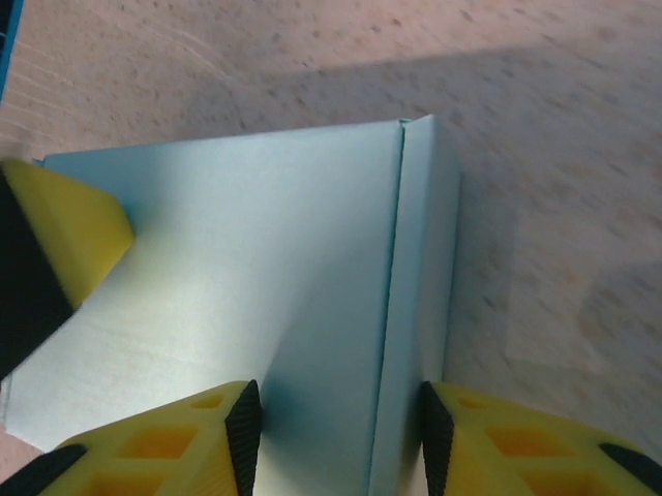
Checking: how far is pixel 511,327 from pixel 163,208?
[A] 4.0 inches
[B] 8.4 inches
[A] 4.0 inches
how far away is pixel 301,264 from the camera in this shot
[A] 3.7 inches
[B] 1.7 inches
[A] 3.7 inches
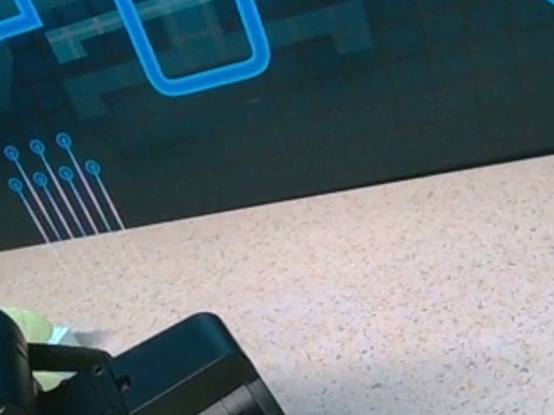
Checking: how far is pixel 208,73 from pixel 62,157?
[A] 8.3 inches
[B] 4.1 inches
[A] 8.3 inches
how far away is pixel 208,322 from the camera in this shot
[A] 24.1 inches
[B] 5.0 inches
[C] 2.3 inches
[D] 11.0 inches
[D] 11.0 inches
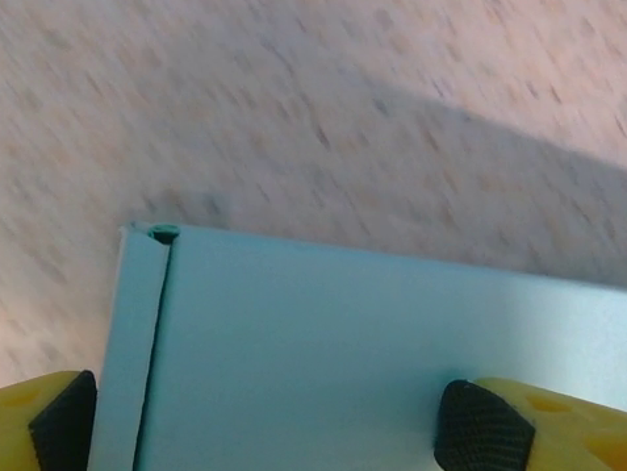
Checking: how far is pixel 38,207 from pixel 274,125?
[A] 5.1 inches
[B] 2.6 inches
[B] 2.6 inches
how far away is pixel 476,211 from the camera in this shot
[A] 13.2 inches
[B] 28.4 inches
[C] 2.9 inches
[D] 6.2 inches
[D] 6.2 inches
